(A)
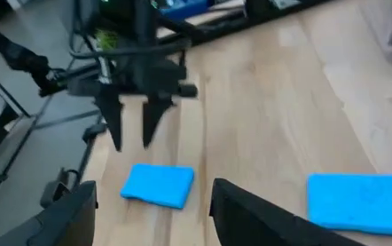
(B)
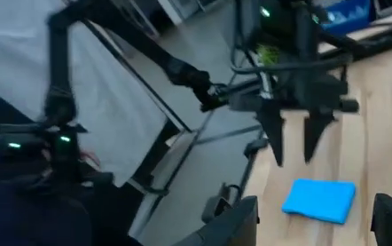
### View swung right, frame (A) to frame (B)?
No

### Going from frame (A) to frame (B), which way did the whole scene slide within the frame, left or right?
Right

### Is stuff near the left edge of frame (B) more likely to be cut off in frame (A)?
Yes

